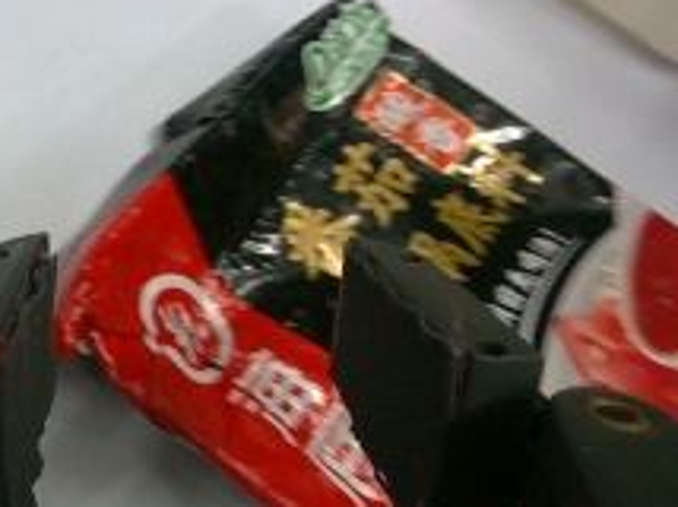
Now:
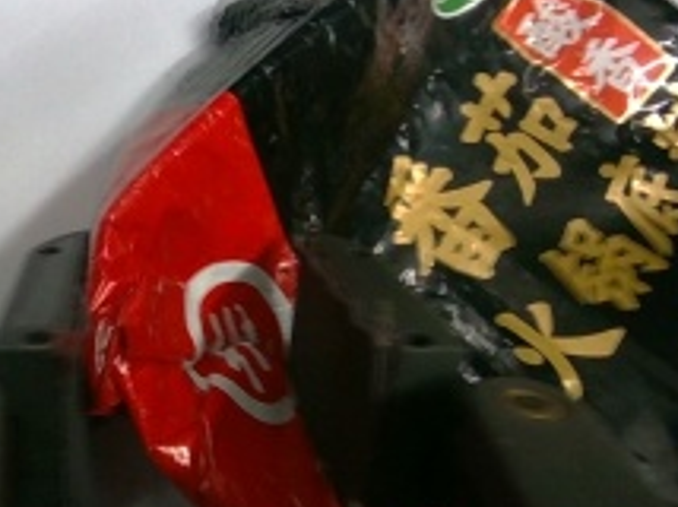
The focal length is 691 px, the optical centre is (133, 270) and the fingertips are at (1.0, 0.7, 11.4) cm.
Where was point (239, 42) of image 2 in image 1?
[176, 141]
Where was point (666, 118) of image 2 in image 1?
[478, 168]
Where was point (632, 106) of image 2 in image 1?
[453, 161]
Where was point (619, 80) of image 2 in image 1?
[442, 145]
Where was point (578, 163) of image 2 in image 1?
[417, 200]
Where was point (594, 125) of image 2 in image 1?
[427, 175]
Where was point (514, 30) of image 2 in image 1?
[369, 114]
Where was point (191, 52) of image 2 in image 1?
[148, 152]
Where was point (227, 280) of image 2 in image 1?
[169, 286]
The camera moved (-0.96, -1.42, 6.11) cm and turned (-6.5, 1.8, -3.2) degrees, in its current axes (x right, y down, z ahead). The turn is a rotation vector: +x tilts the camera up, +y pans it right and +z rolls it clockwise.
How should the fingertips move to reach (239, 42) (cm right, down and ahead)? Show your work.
Same point in image 1: (176, 141)
Lens distortion: small
Without the rotation = (176, 141) rotated by (6.5, -1.8, 3.2) degrees = (165, 60)
Parallax in x = 165 - 239 = -74 px
Pixels from centre = 165 - 133 = 32 px
Depth = (focal length × move right - pixels from centre × move ahead) / parallax = (691 × (-0.96) - 32 × 6.11) / (-74) = (-663.36 - 195.52) / (-74) = -858.88 / (-74) = 11.6 cm
Right of the camera = (x - centre x) × depth / focal length = (239 - 133) × 11.6 / 691 = 1.8 cm
Down from the camera = (y - centre y) × depth / focal length = (42 - 270) × 11.6 / 691 = -3.8 cm
From the fingertips = (right, down, depth) - fingertips = (1.8, -3.8, 11.6) - (1.0, 0.7, 11.4) = (0.8, -4.5, 0.2) cm
Is that point where the fingertips would close? no
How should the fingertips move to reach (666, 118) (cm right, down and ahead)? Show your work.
Same point in image 1: (478, 168)
Lens distortion: small
Without the rotation = (478, 168) rotated by (6.5, -1.8, 3.2) degrees = (466, 108)
Parallax in x = 466 - 666 = -200 px
Pixels from centre = 466 - 133 = 333 px
Depth = (focal length × move right - pixels from centre × move ahead) / parallax = (691 × (-0.96) - 333 × 6.11) / (-200) = (-663.36 - 2034.63) / (-200) = -2697.99 / (-200) = 13.5 cm
Right of the camera ≈ 10.6 cm
Down from the camera ≈ -3.0 cm
From the fingertips = (right, down, depth) - fingertips = (10.6, -3.0, 13.5) - (1.0, 0.7, 11.4) = (9.6, -3.7, 2.1) cm
Is that point where the fingertips would close? no
